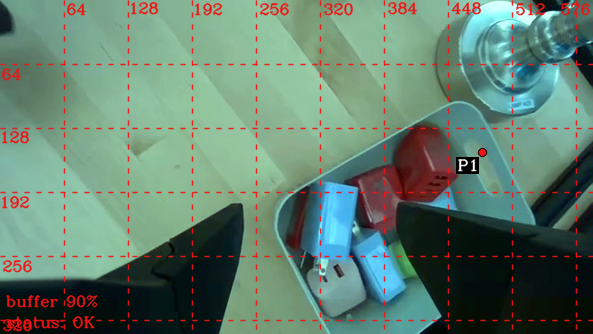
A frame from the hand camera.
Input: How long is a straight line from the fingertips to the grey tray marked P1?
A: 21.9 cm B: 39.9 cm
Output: A
